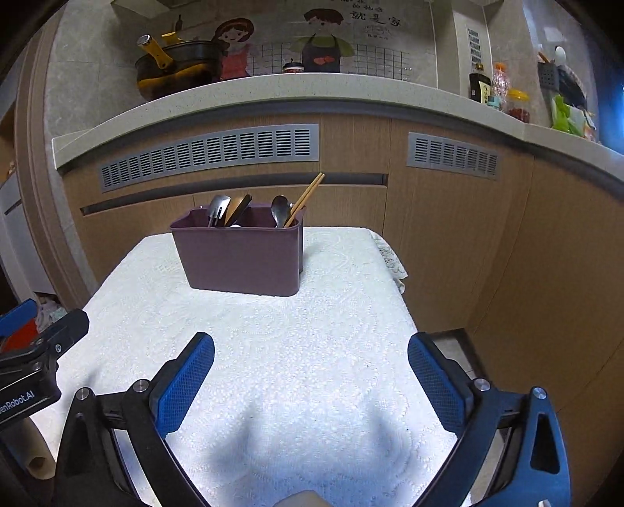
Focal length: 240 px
true distance the bin stand chopsticks at 306,197 to the metal spoon at 280,209 ... 0.042 m
nearer the camera, point 479,309 or the metal spoon at 280,209 ... The metal spoon at 280,209
distance from camera to the bin stand chopsticks at 306,197 ... 0.329 m
3D dist point 296,234 to point 255,433 ... 0.222 m
point 401,277 depth from viewpoint ... 0.524 m
point 296,234 vs point 229,129 nearer camera ... Point 296,234
range to point 510,295 ... 0.525 m
farther target (point 379,261, point 255,433) ... Point 379,261
